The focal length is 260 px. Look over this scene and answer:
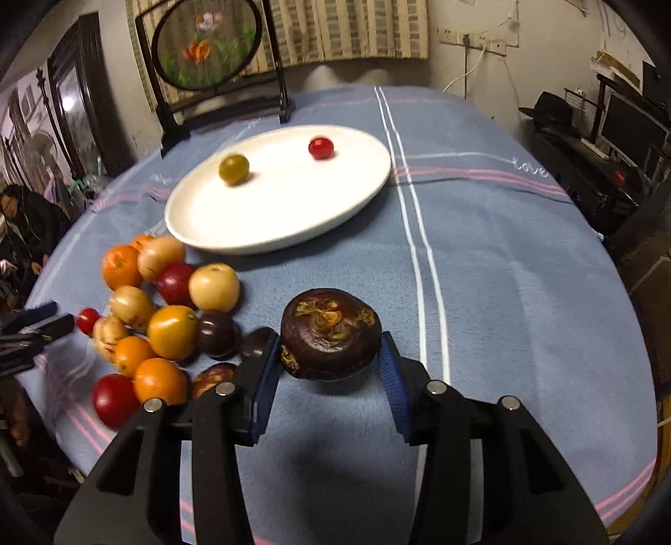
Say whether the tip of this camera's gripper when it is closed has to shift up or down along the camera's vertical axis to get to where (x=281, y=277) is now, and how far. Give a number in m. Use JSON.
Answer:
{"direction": "up", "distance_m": 0.034}

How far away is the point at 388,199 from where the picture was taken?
24.1 cm

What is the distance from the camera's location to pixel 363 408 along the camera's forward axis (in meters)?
0.128

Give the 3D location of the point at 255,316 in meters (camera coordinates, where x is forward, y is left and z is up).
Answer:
(0.176, 0.054, -0.030)

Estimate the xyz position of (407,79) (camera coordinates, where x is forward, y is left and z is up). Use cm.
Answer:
(87.5, -34.0, 87.7)

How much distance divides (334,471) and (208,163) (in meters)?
0.373

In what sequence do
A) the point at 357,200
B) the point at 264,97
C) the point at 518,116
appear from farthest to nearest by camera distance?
the point at 518,116 → the point at 264,97 → the point at 357,200

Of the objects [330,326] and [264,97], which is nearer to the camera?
[330,326]

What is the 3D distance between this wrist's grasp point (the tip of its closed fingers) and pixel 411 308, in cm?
6.2

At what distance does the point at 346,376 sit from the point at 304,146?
0.323 meters

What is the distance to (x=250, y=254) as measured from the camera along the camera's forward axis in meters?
0.198

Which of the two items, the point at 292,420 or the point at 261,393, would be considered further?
the point at 292,420

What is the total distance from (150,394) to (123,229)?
31.1 centimetres

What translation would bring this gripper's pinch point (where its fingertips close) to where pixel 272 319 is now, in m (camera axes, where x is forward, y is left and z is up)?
(0.043, 0.042, 0.005)

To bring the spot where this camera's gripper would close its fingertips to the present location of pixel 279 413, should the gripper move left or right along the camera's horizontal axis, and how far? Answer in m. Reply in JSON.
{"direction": "left", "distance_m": 0.031}

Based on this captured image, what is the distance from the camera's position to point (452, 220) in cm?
21.0

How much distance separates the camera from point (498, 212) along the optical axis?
206 mm

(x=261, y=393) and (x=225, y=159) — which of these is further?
(x=225, y=159)

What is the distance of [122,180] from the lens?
1.482ft

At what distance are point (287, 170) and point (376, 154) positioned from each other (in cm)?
11.6

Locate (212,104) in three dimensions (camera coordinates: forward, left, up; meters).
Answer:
(1.037, 0.628, 0.896)

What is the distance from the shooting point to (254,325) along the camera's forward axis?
171 millimetres

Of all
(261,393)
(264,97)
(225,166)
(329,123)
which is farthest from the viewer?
(264,97)

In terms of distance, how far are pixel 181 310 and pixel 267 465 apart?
109mm

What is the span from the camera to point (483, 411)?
0.066m

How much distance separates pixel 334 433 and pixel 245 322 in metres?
0.097

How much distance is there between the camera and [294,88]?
97.3 cm
